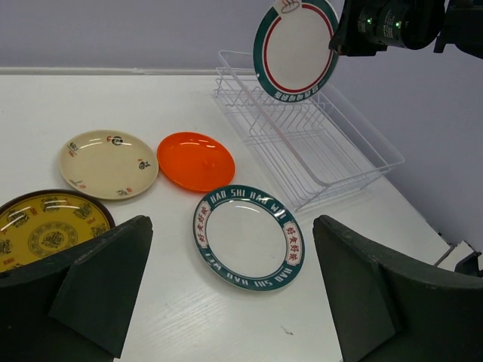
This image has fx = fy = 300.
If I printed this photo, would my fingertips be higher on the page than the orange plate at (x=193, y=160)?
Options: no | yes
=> no
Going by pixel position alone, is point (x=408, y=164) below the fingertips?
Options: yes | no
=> no
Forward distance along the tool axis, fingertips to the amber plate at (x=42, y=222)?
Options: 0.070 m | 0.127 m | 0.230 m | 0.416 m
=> 0.127 m
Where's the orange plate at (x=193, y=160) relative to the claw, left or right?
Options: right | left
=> left
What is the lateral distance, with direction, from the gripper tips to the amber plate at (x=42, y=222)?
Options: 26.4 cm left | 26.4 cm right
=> 26.4 cm left
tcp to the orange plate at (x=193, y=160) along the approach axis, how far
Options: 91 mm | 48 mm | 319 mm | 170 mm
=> 319 mm
